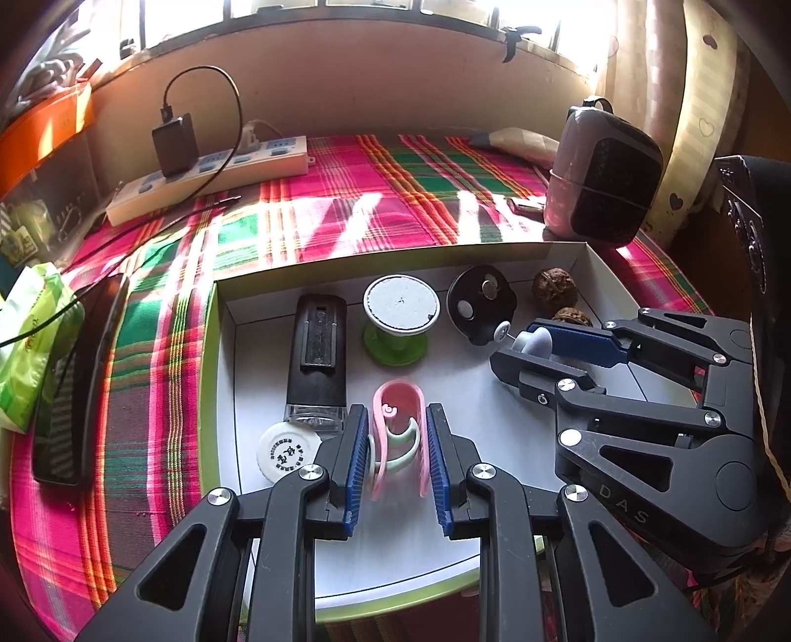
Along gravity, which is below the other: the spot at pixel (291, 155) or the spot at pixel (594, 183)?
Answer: It's the spot at pixel (291, 155).
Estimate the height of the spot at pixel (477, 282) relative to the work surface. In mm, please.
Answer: It's 26 mm up.
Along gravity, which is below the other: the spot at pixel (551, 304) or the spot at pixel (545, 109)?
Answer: The spot at pixel (551, 304) is lower.
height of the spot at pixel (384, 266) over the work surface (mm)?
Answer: Its height is 26 mm.
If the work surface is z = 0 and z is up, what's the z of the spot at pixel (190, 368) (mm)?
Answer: Its height is 0 mm.
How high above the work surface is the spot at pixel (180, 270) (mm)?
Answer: It's 0 mm up.
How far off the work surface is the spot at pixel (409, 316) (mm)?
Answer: Its height is 32 mm.
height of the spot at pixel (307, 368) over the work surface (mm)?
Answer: Its height is 22 mm.
